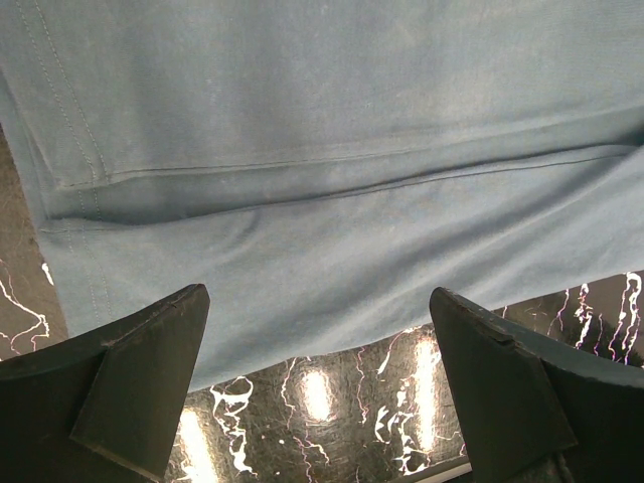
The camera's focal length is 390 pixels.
Input: Find the depth of point 273,60. Give it in inches.
Output: The depth is 7.5in.
Input: Guess how far point 582,33 is from the lens. Give it in inches.
Output: About 9.1in.
Input: camera to point 311,104 distance pls
Give it in inches.
Output: It's about 8.0in away.
Input: In this image, is point 382,183 over 5in away from the camera?
Output: yep
Input: Estimate the true distance between point 490,243 and point 311,104. Give it in inches.
Output: Straight line: 6.0in.
Input: Can you see whether point 490,243 or point 152,310 is farther from the camera?
Output: That would be point 490,243.
Input: 4.8in: is point 340,280 farther than that from the camera?
Output: yep
